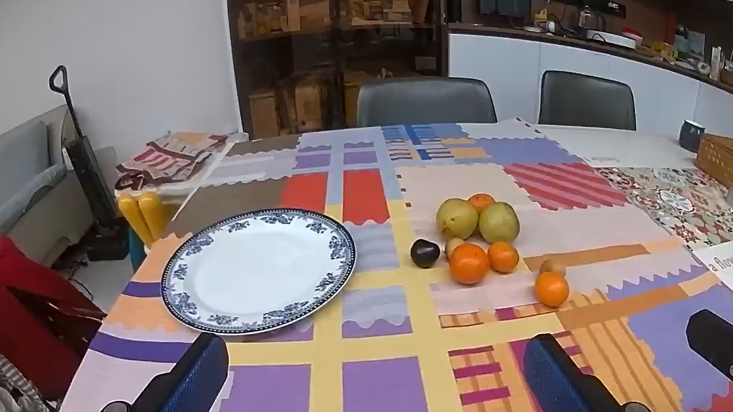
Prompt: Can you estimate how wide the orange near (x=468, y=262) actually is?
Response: ~1.5 inches

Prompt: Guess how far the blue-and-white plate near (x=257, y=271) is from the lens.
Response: ~14.7 inches

